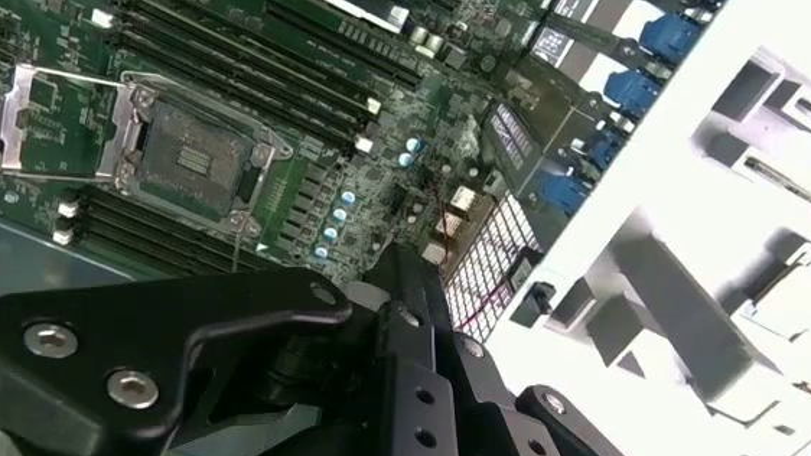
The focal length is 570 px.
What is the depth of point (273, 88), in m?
0.317
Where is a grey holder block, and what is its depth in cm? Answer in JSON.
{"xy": [735, 378], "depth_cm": 25.7}
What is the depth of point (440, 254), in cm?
34.0
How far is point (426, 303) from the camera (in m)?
0.138
